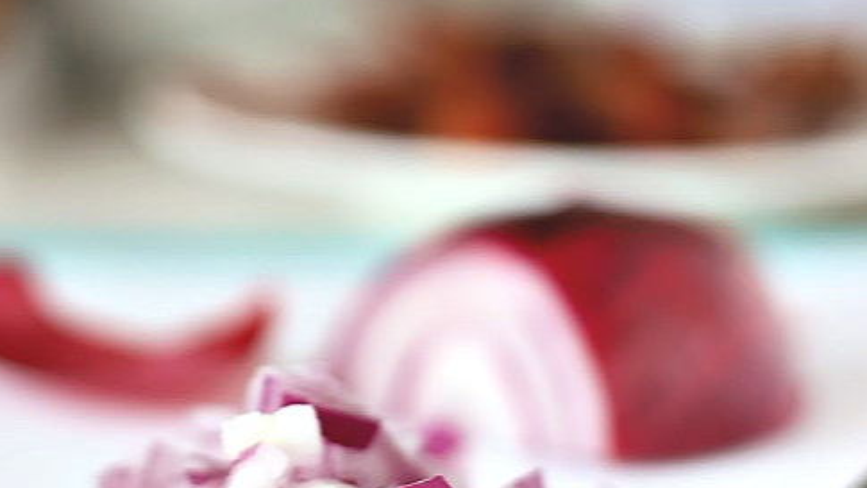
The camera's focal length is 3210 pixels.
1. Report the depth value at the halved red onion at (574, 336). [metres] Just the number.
0.472
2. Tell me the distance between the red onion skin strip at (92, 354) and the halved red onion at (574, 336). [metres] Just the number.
0.081
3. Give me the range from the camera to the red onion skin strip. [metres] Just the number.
0.506
